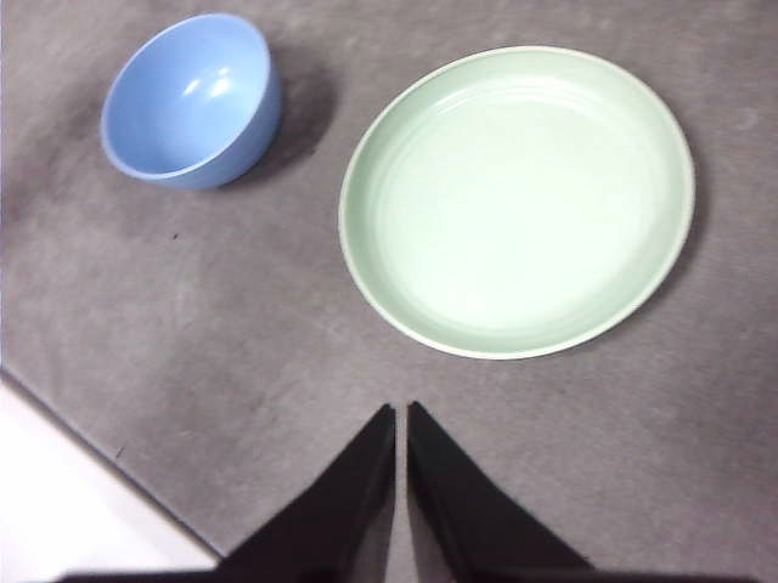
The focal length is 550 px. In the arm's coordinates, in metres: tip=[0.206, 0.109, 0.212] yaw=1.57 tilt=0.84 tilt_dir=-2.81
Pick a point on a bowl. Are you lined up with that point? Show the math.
Bowl: at (190, 100)
Where the gripper would land if lowered straight down: (521, 486)
Offset right in the picture ≈ -0.231 m
Offset up in the picture ≈ 0.290 m
Picture right, in the arm's axes = (cos(yaw), sin(yaw)) = (cos(1.57), sin(1.57)) = (0.001, 1.000)
Picture up, in the arm's axes = (-sin(yaw), cos(yaw)) = (-1.000, 0.001)
Move = offset right × picture right + offset up × picture up = -0.231 × (0.001, 1.000) + 0.290 × (-1.000, 0.001) = (-0.290, -0.231) m
Goal = tip + move = (0.206, 0.109) + (-0.290, -0.231) = (-0.084, -0.122) m
Length of the move = √((-0.290)² + (-0.231)²) = 0.371 m
Lined up (within 0.02 m)? 0.371 ≥ 0.02, so no
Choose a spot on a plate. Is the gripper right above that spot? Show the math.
Plate: at (517, 201)
Where the gripper would land if lowered straight down: (521, 486)
Offset right in the picture ≈ 0.013 m
Offset up in the picture ≈ 0.166 m
Picture right, in the arm's axes = (cos(yaw), sin(yaw)) = (cos(1.57), sin(1.57)) = (0.001, 1.000)
Picture up, in the arm's axes = (-sin(yaw), cos(yaw)) = (-1.000, 0.001)
Move = offset right × picture right + offset up × picture up = 0.013 × (0.001, 1.000) + 0.166 × (-1.000, 0.001) = (-0.166, 0.013) m
Goal = tip + move = (0.206, 0.109) + (-0.166, 0.013) = (0.040, 0.122) m
Length of the move = √((-0.166)² + 0.013²) = 0.167 m
Lined up (within 0.02 m)? 0.167 ≥ 0.02, so no
